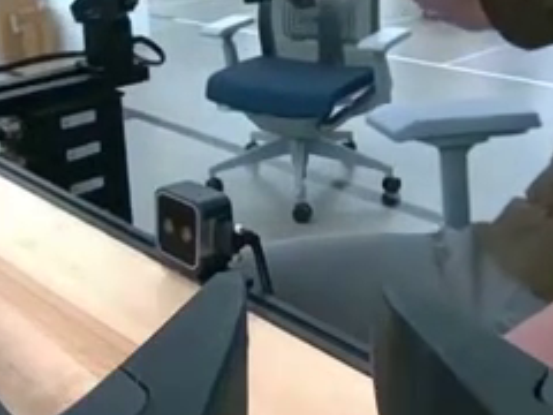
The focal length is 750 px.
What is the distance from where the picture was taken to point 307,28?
2.27 metres

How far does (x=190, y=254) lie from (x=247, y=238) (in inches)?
1.41

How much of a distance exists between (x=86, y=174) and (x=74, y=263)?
1.281 ft

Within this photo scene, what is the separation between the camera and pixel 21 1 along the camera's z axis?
3370 millimetres

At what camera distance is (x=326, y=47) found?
7.507 ft

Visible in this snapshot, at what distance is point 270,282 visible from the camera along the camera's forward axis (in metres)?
0.44

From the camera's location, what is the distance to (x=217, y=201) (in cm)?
43.5

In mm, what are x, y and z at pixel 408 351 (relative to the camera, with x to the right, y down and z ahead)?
(15, 17, 88)

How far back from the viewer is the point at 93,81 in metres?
0.83

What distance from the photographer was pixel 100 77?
83.9 centimetres

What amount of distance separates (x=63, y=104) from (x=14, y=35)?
2.86 metres

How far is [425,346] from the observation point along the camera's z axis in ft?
0.27

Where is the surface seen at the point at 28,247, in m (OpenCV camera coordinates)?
(-0.167, 0.027, 0.495)

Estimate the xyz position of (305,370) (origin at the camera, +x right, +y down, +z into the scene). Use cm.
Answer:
(1.3, 7.9, 36.8)

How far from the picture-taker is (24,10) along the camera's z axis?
133.40 inches

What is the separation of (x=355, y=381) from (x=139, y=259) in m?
0.18

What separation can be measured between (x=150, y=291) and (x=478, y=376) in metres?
0.38
